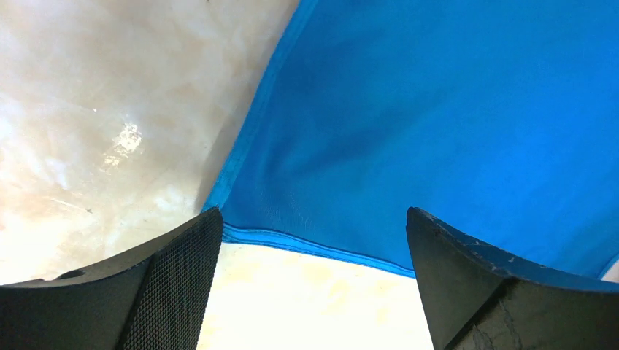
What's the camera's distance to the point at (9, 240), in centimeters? 14.7
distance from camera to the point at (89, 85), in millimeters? 129
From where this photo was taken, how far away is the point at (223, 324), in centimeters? 21.8
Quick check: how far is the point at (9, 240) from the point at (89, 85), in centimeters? 8.6
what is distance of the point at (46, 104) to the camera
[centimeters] 12.7
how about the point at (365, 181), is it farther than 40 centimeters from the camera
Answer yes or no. no
